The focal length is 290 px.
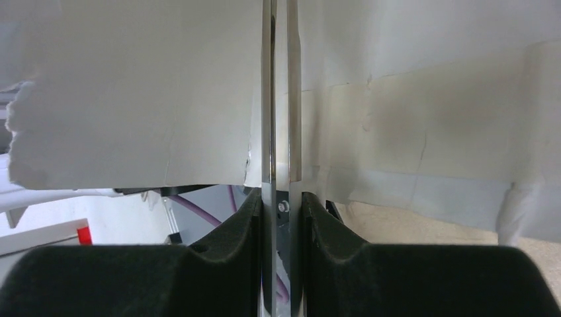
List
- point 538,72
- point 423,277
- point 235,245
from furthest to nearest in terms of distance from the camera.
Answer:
1. point 538,72
2. point 235,245
3. point 423,277

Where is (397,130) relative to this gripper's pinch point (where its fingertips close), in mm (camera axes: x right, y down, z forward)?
(85, -40, 64)

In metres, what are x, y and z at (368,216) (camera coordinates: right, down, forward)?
(0.070, 0.046, 0.240)

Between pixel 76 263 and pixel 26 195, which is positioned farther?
pixel 26 195

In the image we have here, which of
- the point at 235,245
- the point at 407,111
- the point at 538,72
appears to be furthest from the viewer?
the point at 407,111

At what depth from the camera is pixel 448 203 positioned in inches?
7.73

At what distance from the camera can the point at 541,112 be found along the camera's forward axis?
154mm

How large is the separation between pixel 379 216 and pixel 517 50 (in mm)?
140

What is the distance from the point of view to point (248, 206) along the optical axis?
0.374ft

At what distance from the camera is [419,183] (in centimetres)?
20.9

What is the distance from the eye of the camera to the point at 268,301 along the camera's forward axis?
118 mm

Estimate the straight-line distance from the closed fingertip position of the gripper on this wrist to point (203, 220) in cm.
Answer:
43.8

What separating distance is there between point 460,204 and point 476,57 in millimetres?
95

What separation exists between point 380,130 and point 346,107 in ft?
0.116

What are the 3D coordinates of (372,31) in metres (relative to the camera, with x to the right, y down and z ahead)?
(0.064, -0.097, 0.210)

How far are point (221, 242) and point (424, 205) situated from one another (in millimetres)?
177

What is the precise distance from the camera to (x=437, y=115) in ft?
0.635

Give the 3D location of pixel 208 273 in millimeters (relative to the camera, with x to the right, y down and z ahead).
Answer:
(-11, 16, 41)

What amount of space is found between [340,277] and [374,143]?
195mm

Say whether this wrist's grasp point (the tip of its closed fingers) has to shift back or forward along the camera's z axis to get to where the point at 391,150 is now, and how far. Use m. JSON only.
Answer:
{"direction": "forward", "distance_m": 0.070}

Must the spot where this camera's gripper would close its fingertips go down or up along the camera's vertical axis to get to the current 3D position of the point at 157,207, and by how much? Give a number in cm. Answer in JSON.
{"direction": "down", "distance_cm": 10.7}

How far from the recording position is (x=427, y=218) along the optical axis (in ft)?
0.680

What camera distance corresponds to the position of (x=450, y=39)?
7.07 inches

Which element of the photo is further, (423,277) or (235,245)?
(235,245)

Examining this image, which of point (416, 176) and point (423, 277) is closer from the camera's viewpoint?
point (423, 277)

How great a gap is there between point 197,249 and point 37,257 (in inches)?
1.49

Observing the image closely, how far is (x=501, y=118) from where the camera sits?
169 millimetres
